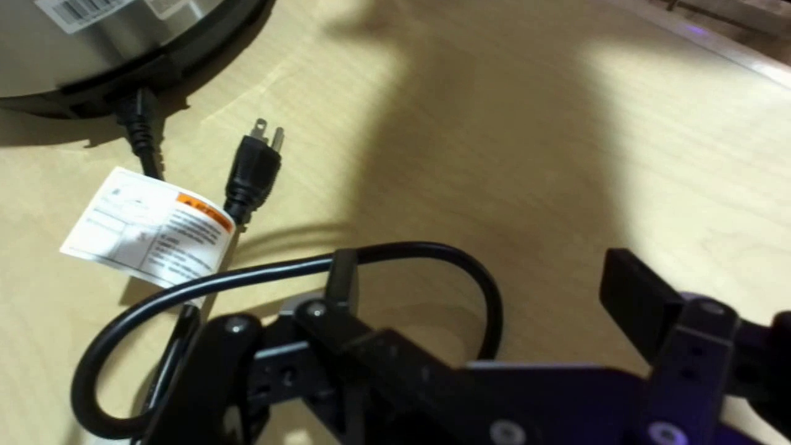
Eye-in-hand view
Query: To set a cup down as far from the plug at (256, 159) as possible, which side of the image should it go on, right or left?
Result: Right.
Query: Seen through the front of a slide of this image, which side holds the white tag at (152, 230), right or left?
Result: Left.
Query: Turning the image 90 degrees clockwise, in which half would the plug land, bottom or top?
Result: Top.
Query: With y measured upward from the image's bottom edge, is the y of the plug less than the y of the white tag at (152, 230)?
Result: No.
